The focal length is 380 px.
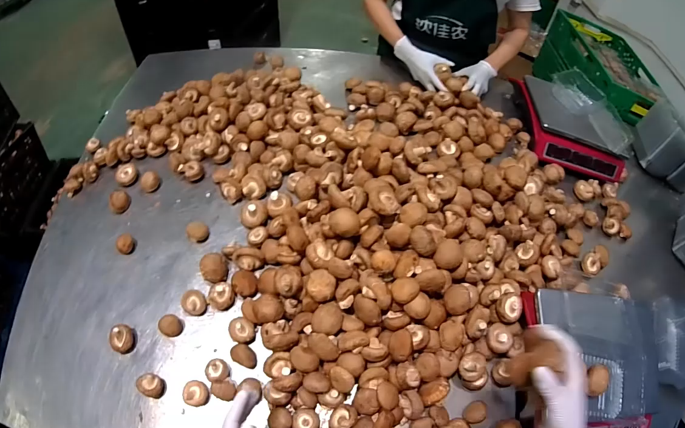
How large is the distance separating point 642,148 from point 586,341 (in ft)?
3.086

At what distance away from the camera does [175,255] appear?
2.168ft

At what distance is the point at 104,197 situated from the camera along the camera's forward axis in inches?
28.46

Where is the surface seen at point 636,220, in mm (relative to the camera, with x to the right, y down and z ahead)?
(877, -26, 867)

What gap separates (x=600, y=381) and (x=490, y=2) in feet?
3.014

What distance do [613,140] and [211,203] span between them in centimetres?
101.7

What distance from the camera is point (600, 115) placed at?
87.3 cm

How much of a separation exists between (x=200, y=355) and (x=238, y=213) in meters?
0.287

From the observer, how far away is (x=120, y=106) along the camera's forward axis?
962mm

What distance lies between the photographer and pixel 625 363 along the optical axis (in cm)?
46.5

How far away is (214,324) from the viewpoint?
0.584 metres

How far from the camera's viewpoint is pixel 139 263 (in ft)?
2.101

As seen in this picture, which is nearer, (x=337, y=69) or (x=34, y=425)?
(x=34, y=425)

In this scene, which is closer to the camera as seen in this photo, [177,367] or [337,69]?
[177,367]

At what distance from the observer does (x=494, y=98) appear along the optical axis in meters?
1.063

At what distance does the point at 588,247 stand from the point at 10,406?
135.3 cm

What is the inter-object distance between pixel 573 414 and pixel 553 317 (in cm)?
22.6

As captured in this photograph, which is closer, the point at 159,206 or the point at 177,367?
the point at 177,367

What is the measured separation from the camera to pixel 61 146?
199.3 cm

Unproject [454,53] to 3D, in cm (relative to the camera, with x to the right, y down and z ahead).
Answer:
(30.0, -44.7, 92.5)

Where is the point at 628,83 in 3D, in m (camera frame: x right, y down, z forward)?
(1.265, -0.655, 1.247)
